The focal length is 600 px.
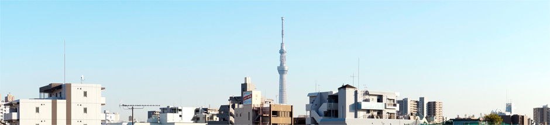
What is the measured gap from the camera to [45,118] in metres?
78.1

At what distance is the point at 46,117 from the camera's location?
78.1 meters

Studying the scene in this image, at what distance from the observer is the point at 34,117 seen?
77.5 m

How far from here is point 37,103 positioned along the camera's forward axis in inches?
3066

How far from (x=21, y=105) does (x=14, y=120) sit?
11.4 ft

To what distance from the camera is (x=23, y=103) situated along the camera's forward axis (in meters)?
77.2

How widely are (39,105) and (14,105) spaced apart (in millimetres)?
4474

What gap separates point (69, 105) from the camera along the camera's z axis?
79750mm

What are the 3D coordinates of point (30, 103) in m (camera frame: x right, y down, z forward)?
(-31.67, 5.30, 77.69)

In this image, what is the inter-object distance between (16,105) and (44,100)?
4.26 m

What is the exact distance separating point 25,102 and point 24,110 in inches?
41.6

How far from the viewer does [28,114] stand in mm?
77500

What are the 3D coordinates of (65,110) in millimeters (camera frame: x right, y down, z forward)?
(-27662, 6267, 79438)

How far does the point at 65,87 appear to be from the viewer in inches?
3140

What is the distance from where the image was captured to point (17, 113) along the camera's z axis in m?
78.1

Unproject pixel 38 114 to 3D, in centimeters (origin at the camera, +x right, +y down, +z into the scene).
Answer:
(-3066, 675, 7781)
